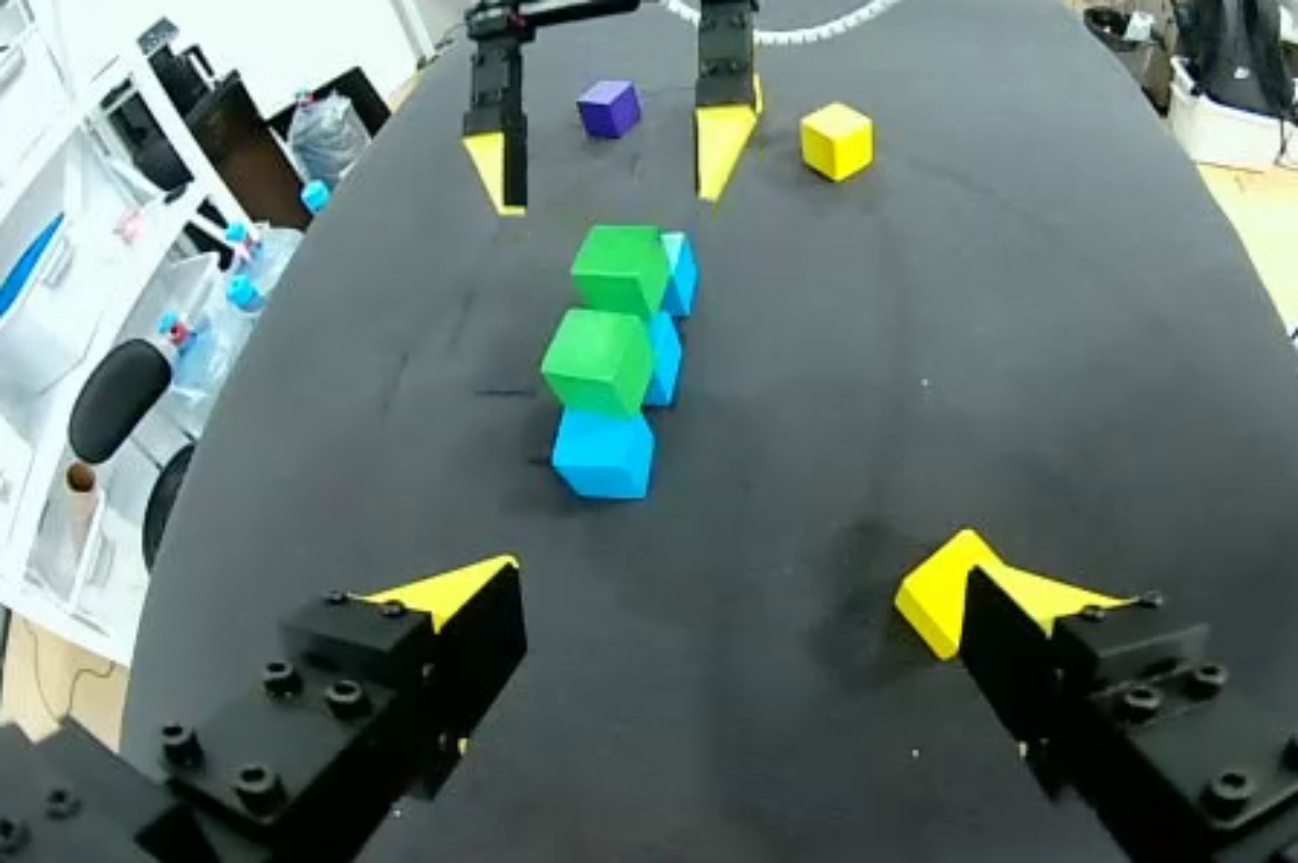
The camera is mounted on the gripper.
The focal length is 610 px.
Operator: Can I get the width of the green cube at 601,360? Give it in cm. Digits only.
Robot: 3.9
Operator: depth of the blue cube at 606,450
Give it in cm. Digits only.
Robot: 22.3
